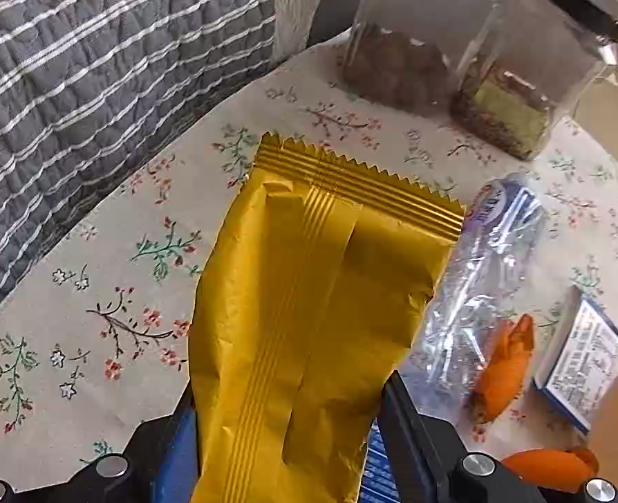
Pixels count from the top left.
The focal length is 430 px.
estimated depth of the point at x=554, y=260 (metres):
0.31
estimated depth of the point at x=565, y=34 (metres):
0.25
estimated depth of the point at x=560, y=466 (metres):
0.21
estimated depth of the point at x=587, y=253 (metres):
0.32
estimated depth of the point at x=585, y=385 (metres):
0.25
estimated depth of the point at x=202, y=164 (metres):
0.28
